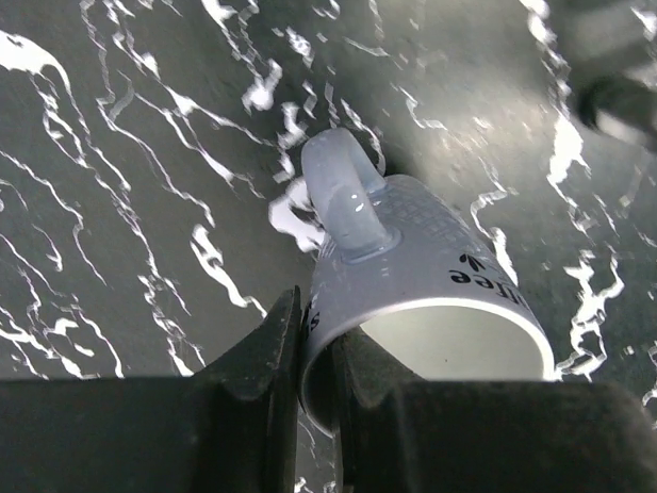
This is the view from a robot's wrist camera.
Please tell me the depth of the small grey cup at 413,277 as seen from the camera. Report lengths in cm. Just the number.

10

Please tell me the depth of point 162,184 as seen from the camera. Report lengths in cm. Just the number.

20

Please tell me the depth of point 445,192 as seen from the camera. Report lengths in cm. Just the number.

20

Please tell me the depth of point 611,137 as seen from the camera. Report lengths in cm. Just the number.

18

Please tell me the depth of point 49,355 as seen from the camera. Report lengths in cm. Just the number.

26

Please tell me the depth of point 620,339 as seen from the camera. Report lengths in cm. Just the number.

24

